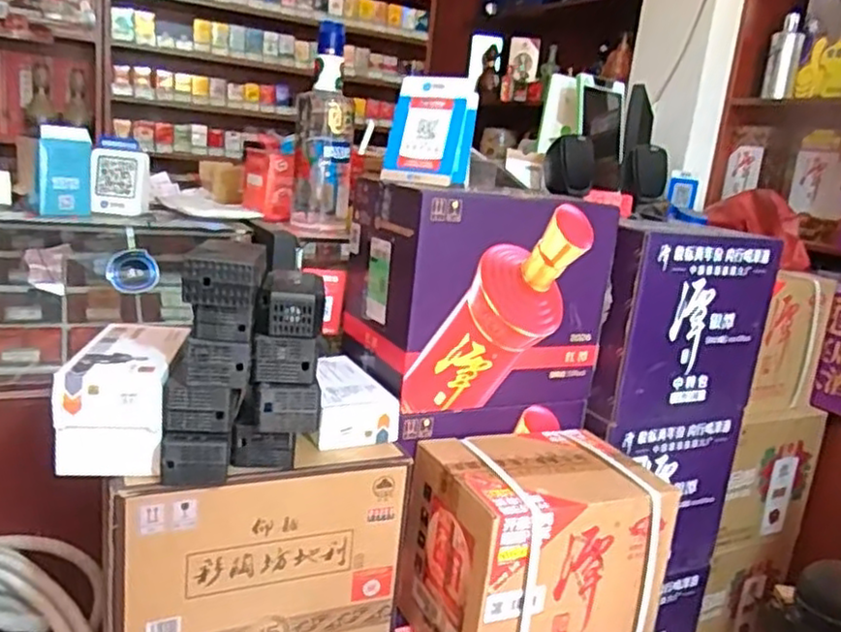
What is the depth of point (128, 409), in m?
0.858
